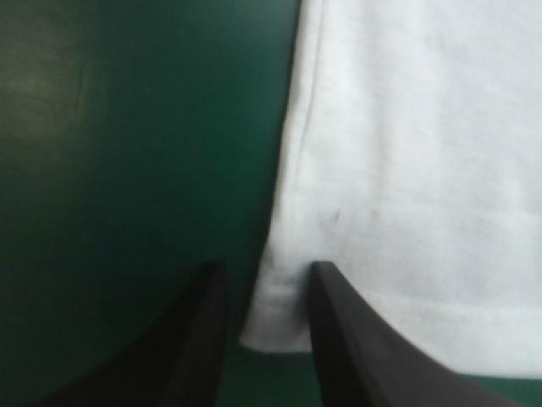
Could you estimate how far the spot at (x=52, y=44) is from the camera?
approximately 9.5 cm

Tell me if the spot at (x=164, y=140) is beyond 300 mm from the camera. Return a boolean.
false

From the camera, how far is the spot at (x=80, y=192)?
approximately 10.5 cm

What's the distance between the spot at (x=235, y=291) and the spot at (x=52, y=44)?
approximately 7.6 cm

